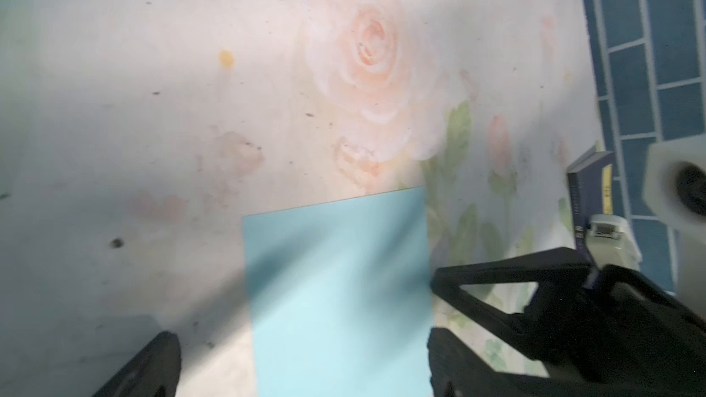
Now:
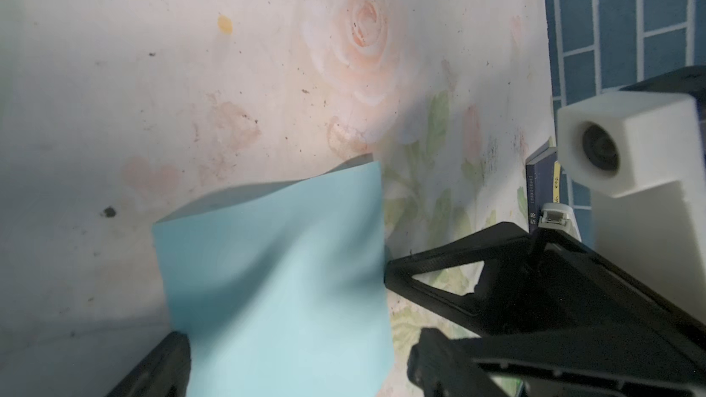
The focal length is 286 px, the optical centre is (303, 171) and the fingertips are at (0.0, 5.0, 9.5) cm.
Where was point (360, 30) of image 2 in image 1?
[366, 49]
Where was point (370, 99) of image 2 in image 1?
[380, 117]
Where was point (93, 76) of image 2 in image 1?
[102, 118]
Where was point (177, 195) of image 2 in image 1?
[182, 224]
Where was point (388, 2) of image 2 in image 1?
[397, 18]
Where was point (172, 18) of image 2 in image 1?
[173, 58]
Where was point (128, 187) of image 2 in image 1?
[135, 219]
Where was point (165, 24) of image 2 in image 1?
[166, 63]
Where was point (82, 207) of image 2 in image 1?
[92, 239]
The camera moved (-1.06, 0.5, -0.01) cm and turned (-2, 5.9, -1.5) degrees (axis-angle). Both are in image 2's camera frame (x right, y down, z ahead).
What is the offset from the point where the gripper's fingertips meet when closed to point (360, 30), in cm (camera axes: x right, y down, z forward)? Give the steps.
In image 1: (366, 49)
Lens distortion: small
With the camera's turn undone = (366, 49) rotated by (2, -5.9, 1.5) degrees = (340, 41)
Shift in x = 340 - 360 = -20 px
Pixels from centre = 340 - 303 = 37 px
Depth = (focal length * move right - pixels from centre * move ahead) / shift = (286 * (-1.06) - 37 * (-0.01)) / (-20) = (-303.16 - (-0.37)) / (-20) = -302.79 / (-20) = 15.1 cm
Right of the camera ~ 3.0 cm
Down from the camera ~ -7.0 cm
From the fingertips = (right, down, depth) - fingertips = (3.0, -7.0, 15.1) - (0.0, 5.0, 9.5) = (3.0, -12.0, 5.6) cm
Would closing now pinch that exact spot? no
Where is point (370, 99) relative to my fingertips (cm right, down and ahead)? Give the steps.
In image 1: (380, 117)
Lens distortion: small
With the camera's turn undone = (380, 117) rotated by (2, -5.9, 1.5) degrees = (351, 110)
Shift in x = 351 - 370 = -19 px
Pixels from centre = 351 - 303 = 48 px
Depth = (focal length * move right - pixels from centre * move ahead) / shift = (286 * (-1.06) - 48 * (-0.01)) / (-19) = (-303.16 - (-0.48)) / (-19) = -302.68 / (-19) = 15.9 cm
Right of the camera ~ 3.7 cm
Down from the camera ~ -3.7 cm
From the fingertips = (right, down, depth) - fingertips = (3.7, -3.7, 15.9) - (0.0, 5.0, 9.5) = (3.7, -8.7, 6.4) cm
Would closing now pinch that exact spot? no
